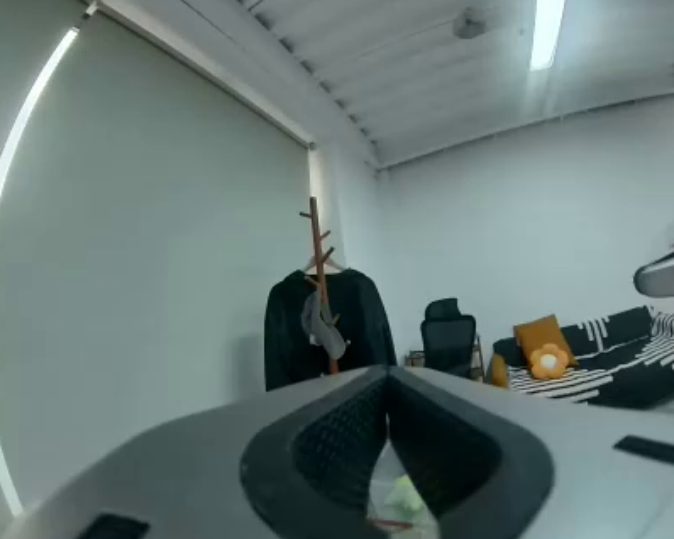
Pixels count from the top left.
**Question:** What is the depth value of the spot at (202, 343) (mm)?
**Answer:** 1168 mm

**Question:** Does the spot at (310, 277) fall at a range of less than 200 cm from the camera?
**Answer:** Yes

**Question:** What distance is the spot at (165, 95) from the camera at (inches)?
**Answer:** 43.4 in

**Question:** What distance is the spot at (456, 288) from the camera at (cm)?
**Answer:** 254.8 cm

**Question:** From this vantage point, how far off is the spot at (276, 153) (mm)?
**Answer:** 1853 mm

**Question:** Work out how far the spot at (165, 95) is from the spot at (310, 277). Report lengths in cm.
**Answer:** 125.7 cm

